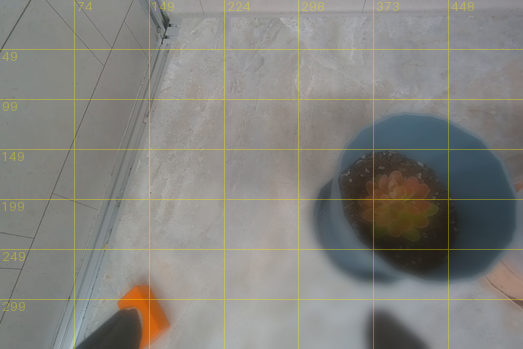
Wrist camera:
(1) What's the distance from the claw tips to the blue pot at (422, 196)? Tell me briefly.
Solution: 21.7 cm, roughly.
